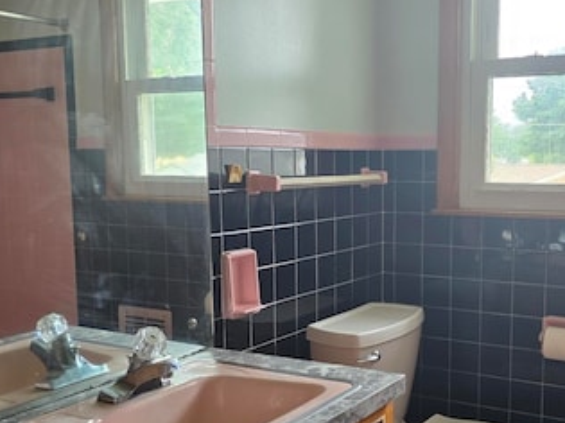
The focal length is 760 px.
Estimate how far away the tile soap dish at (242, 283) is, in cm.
201.2
